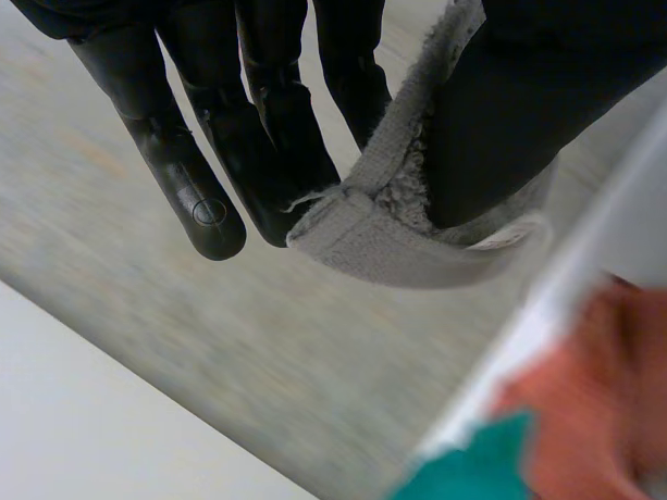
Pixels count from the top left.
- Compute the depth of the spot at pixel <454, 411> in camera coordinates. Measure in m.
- 0.567 meters
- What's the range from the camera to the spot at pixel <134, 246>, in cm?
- 58.6 centimeters
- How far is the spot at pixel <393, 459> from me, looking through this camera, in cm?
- 59.0 centimeters
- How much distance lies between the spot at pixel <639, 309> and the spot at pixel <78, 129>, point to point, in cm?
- 67.2 centimeters
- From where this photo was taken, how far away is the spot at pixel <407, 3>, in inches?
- 21.9 inches
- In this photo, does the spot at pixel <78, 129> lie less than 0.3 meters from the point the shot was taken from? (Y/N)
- N
